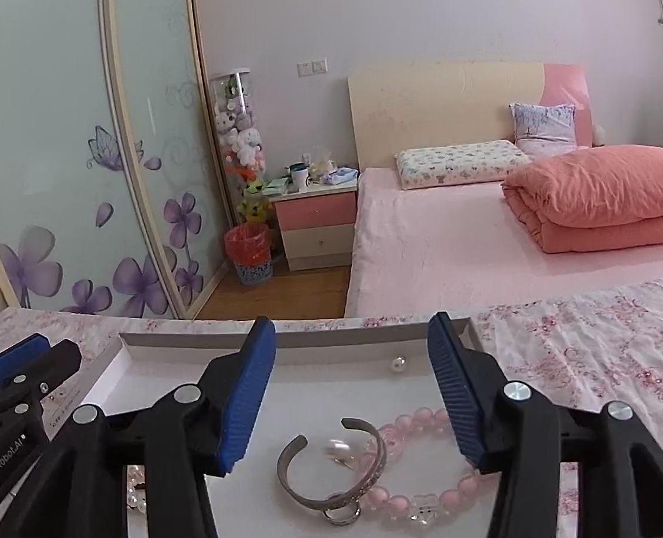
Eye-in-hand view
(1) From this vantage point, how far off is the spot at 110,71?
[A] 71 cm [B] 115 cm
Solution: B
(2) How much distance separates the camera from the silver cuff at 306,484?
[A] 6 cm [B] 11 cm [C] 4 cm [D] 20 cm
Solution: D
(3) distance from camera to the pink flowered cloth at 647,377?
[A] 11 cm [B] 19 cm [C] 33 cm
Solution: B
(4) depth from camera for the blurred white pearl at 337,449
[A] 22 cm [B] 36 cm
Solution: A
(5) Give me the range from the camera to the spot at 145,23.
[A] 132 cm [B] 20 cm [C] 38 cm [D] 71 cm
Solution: A
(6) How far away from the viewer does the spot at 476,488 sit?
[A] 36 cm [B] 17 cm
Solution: B
